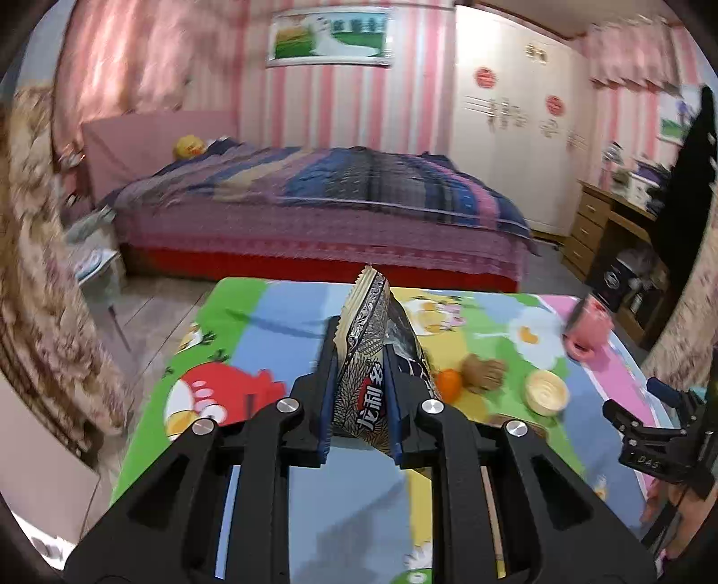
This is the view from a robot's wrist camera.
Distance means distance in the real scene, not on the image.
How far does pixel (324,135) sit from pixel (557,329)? Approx. 2.85 m.
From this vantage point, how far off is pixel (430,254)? Approx. 1.06 m.
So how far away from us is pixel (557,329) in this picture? Approx. 0.36 m.
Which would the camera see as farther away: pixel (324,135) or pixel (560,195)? Pixel (324,135).
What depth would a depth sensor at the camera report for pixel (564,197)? Approx. 2.11 m.
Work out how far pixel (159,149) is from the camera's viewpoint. Approx. 1.44 m.
